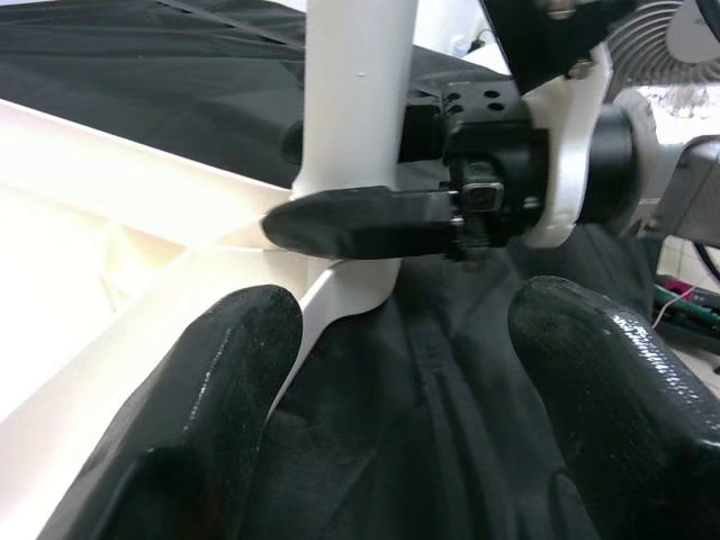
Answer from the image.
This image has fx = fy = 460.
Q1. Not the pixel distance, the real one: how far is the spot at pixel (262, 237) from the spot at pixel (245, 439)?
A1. ~122 mm

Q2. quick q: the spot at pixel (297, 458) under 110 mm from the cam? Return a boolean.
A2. False

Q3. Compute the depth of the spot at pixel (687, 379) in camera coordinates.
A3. 62 mm, roughly.

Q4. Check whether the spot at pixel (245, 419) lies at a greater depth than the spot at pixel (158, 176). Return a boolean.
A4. False

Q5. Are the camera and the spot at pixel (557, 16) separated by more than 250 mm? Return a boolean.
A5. False

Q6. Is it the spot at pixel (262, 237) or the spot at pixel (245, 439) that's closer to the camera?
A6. Looks like the spot at pixel (245, 439).

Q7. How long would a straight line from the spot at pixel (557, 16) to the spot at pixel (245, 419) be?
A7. ~123 mm

